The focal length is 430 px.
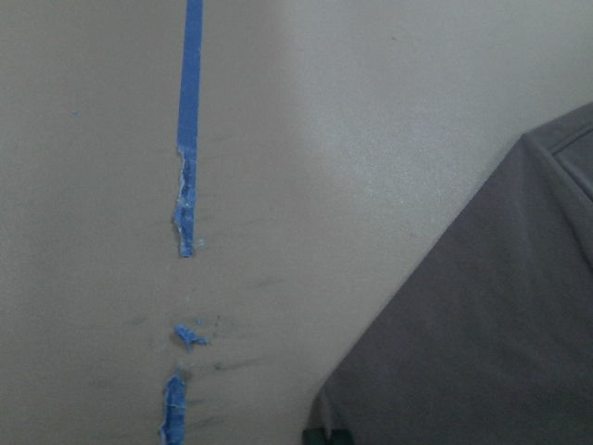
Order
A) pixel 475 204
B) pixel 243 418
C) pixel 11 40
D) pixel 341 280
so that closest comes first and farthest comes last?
pixel 243 418 → pixel 341 280 → pixel 475 204 → pixel 11 40

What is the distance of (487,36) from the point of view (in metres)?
0.277

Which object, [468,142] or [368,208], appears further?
[468,142]

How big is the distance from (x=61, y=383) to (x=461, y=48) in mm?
277

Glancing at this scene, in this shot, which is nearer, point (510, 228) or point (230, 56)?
point (510, 228)

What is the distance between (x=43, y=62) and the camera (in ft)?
0.763

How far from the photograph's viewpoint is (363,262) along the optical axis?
7.64 inches

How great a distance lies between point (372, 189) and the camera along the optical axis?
0.213 meters

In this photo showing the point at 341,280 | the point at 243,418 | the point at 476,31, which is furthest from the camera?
the point at 476,31

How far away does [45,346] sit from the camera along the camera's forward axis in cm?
16.5

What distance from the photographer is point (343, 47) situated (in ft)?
0.849

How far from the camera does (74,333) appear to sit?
16.8 cm

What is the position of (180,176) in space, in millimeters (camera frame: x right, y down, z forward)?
(-56, -23, 206)

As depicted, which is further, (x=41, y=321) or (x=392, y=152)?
(x=392, y=152)

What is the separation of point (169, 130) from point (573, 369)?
214 millimetres

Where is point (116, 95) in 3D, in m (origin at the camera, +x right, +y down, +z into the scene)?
(-0.095, -0.068, 0.226)

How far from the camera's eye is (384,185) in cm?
21.4

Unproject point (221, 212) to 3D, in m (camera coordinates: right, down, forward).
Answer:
(-0.035, -0.006, 0.199)

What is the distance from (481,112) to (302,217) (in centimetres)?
12.6

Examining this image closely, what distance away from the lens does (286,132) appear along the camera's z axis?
0.737 ft

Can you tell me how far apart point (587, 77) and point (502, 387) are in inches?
8.20

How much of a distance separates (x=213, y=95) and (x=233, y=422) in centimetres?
16.2

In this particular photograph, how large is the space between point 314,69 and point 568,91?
0.155 meters
